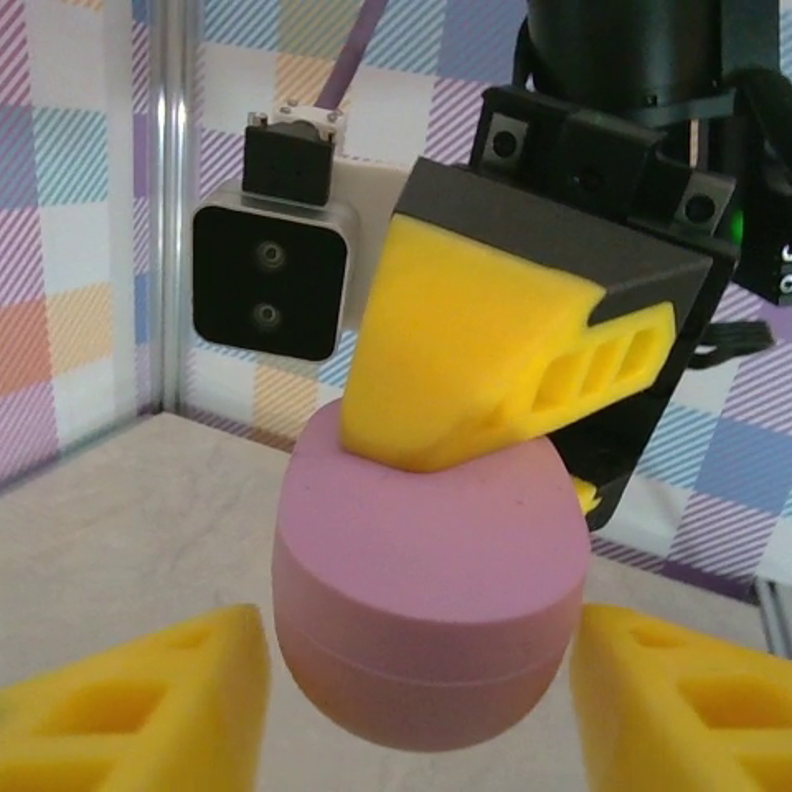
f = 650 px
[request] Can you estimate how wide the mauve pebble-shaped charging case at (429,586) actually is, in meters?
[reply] About 0.036m.
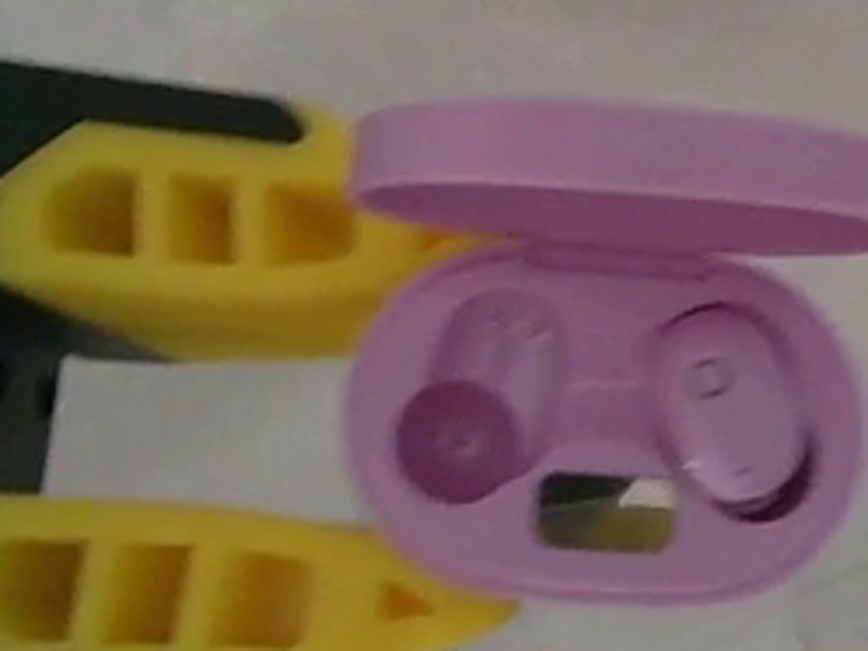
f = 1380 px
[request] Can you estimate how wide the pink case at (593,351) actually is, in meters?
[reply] About 0.055m.
